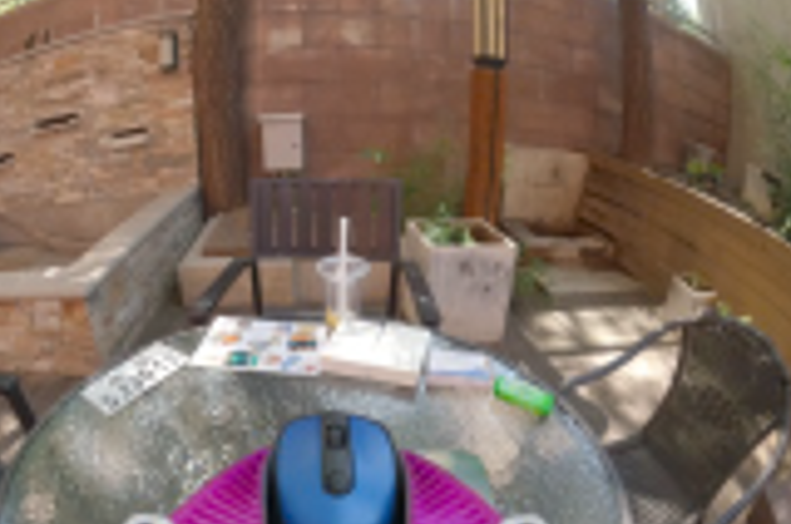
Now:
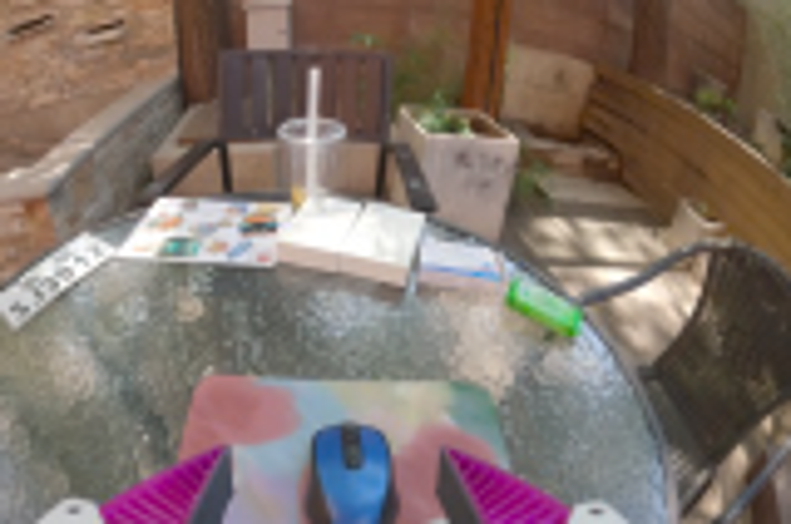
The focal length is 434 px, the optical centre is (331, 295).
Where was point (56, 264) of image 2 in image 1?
[137, 366]
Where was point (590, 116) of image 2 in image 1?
[585, 206]
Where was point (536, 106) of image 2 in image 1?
[534, 203]
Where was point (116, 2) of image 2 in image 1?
[139, 107]
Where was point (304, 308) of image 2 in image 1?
[343, 406]
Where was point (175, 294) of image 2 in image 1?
[242, 396]
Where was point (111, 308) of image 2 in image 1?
[189, 405]
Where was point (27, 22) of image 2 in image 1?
[53, 117]
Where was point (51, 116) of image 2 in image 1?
[76, 214]
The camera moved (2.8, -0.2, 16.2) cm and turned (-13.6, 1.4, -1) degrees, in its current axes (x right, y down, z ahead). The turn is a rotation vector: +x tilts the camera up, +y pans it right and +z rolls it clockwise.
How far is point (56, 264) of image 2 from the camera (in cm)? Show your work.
In image 1: (137, 366)
Lens distortion: too large to triangulate
Depth by eye: about 47.9 cm
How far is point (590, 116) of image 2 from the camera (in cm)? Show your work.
In image 1: (585, 206)
Lens distortion: too large to triangulate
Depth by eye: about 288.0 cm
